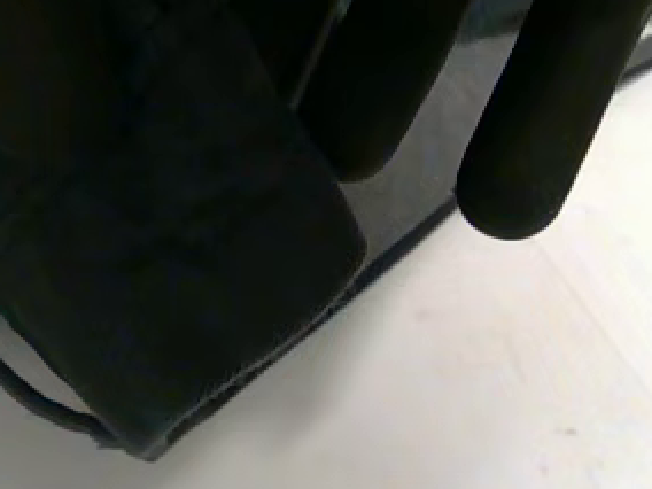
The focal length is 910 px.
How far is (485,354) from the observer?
22.1 cm

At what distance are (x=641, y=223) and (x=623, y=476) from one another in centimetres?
8.2

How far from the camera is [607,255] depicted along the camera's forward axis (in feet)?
0.86

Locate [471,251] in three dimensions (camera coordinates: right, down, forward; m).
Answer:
(0.036, 0.002, 0.235)

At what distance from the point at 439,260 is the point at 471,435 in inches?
1.72

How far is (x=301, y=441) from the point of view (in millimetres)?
183

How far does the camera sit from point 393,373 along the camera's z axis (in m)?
0.20

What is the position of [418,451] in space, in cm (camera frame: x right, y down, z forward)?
(1.9, 4.4, 19.8)

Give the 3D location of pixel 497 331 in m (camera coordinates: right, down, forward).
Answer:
(0.041, 0.021, 0.226)

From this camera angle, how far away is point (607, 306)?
0.824ft

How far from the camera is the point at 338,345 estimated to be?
0.20m

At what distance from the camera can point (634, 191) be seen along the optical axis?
282mm

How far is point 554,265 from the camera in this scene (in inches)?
9.76

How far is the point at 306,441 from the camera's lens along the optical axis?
0.602ft
